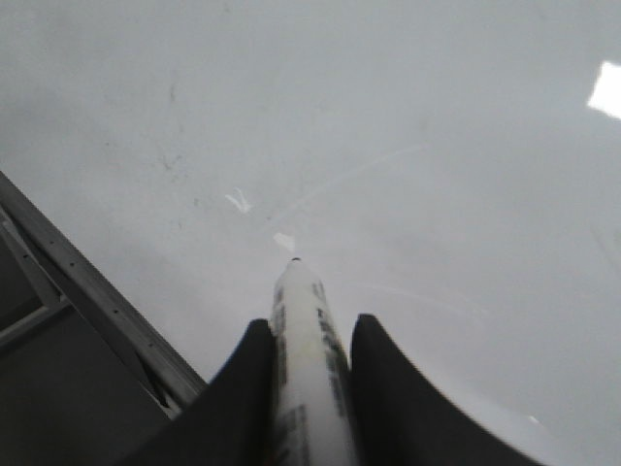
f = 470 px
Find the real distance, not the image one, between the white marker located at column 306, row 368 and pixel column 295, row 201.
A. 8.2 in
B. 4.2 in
A.
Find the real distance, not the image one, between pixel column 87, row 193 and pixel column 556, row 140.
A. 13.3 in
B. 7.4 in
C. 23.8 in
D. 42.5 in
A.
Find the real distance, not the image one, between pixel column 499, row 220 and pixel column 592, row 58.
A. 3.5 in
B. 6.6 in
A.
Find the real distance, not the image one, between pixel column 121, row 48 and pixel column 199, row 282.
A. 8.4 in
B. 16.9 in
A.
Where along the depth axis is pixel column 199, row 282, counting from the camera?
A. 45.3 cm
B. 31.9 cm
B.
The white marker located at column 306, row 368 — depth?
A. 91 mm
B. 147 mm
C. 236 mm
A.
